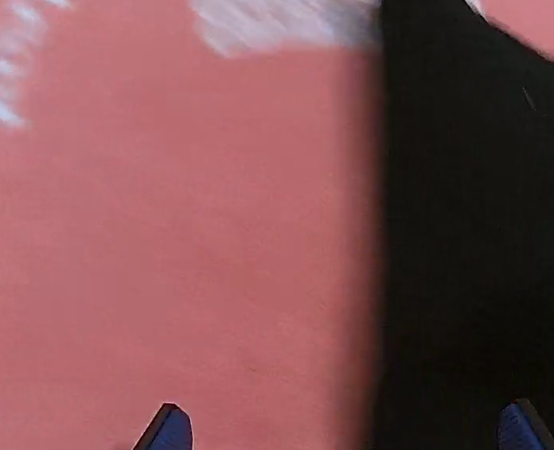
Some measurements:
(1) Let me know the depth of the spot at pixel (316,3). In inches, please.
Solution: 9.6 inches
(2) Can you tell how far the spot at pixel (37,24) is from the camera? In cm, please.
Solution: 20.4 centimetres
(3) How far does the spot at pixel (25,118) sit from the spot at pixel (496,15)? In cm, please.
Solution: 29.6 centimetres
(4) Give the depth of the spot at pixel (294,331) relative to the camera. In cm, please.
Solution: 17.7 centimetres
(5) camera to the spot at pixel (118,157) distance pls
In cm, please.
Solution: 18.6 centimetres
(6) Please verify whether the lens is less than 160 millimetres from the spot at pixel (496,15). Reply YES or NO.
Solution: NO
